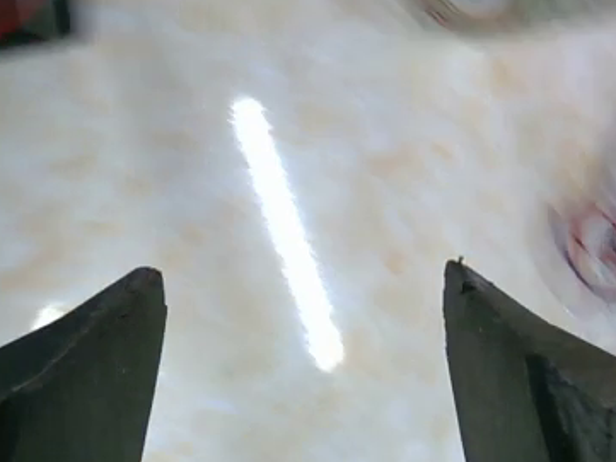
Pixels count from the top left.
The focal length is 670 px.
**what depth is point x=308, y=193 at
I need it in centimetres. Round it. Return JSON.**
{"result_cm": 30}

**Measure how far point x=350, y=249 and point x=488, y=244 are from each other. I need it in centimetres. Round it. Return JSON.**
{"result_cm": 8}

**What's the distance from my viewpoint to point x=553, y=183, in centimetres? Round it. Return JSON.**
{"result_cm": 37}

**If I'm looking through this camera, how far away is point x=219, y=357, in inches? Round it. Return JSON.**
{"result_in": 12}

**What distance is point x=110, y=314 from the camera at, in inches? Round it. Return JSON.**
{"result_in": 4}

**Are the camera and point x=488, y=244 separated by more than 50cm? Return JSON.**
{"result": false}

